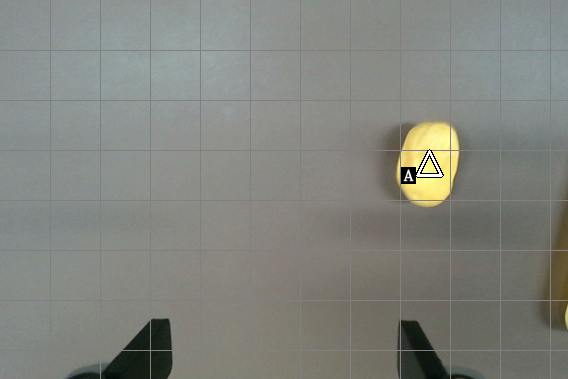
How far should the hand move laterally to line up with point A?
Right by 12.7 centimetres.
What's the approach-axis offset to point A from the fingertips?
About 22.1 centimetres.
